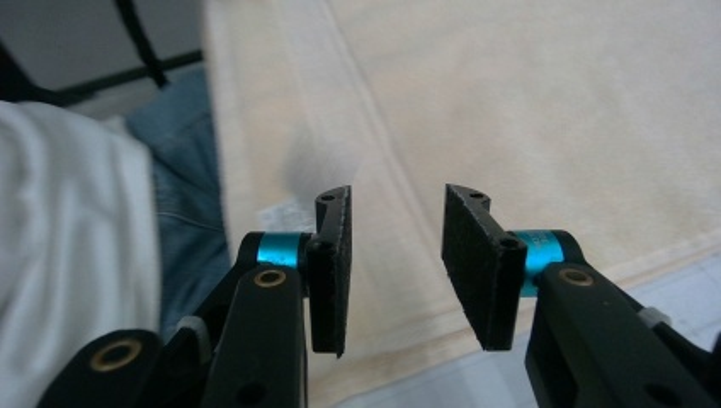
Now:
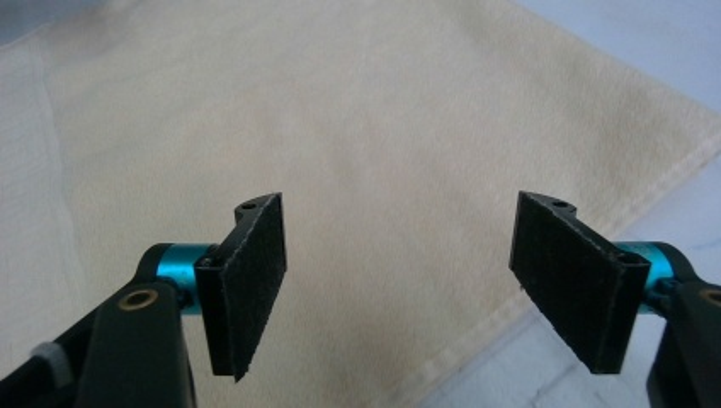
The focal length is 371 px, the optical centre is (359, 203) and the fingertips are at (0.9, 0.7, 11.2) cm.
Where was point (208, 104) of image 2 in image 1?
[468, 33]
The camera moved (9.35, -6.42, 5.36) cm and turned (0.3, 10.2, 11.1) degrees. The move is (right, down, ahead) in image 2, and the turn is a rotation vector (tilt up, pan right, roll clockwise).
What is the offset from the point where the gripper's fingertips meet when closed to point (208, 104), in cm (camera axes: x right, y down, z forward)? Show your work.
Match in image 1: (468, 33)
Lens distortion: small
Corrected for the turn = (468, 33) rotated by (-0.3, -10.2, -11.1) degrees = (366, 29)
Shift in x = 366 - 208 = 158 px
Pixels from centre = 366 - 359 = 7 px
Depth = (focal length * move right - pixels from centre * move ahead) / shift = (371 * 9.35 - 7 * 5.36) / 158 = (3468.85 - 37.52) / 158 = 3431.33 / 158 = 21.7 cm
Right of the camera = (x - centre x) * depth / focal length = (208 - 359) * 21.7 / 371 = -8.8 cm
Down from the camera = (y - centre y) * depth / focal length = (104 - 203) * 21.7 / 371 = -5.8 cm
Offset = (right, down, depth) - fingertips = (-8.8, -5.8, 21.7) - (0.9, 0.7, 11.2) = (-9.7, -6.5, 10.5) cm
Between the fingers? no
